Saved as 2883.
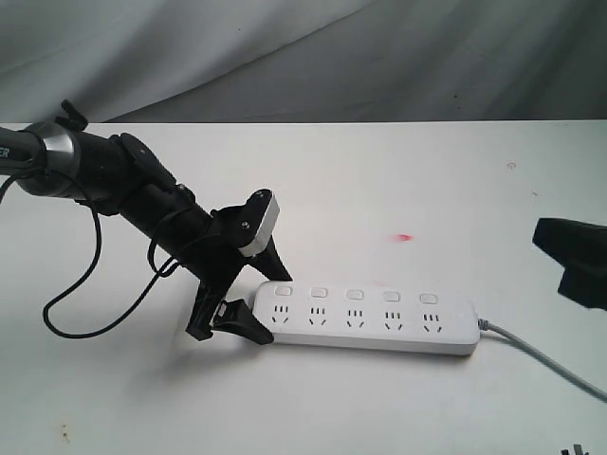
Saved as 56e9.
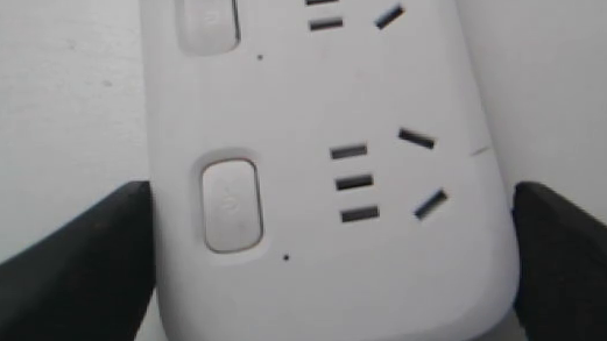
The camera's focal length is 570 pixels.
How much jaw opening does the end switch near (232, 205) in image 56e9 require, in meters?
0.011 m
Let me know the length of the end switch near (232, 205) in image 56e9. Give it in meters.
0.017 m
